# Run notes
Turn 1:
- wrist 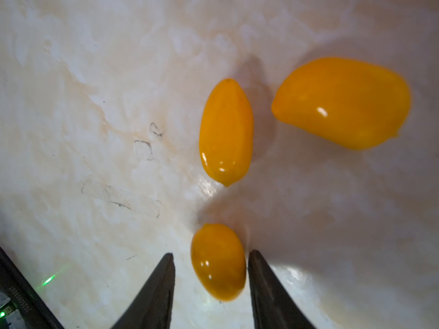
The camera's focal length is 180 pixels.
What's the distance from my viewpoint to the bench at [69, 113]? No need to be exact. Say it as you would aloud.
One hundred twenty-one millimetres.

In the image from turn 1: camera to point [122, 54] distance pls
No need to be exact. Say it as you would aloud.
Ninety-eight millimetres.

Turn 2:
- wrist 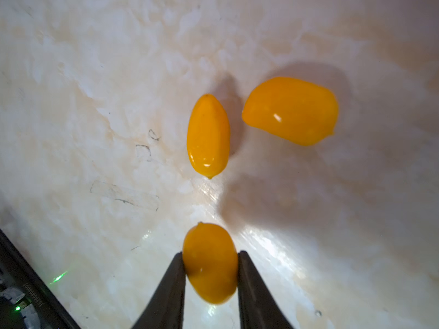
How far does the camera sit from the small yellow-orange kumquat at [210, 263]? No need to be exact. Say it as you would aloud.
Eighty-four millimetres.

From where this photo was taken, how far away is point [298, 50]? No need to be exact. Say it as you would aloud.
Eighty-seven millimetres.

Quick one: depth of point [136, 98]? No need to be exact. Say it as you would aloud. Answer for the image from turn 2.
One hundred twenty millimetres.

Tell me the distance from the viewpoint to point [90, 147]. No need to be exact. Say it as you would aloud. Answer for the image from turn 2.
One hundred forty-three millimetres.

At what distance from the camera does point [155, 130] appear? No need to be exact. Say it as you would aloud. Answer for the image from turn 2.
One hundred twenty-one millimetres.

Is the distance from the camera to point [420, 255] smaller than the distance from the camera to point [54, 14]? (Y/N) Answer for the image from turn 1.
Y.

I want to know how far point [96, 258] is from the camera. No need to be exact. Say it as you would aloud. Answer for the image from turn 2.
One hundred seventy-three millimetres.

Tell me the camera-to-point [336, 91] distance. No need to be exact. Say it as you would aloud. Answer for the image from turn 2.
Eighty-six millimetres.

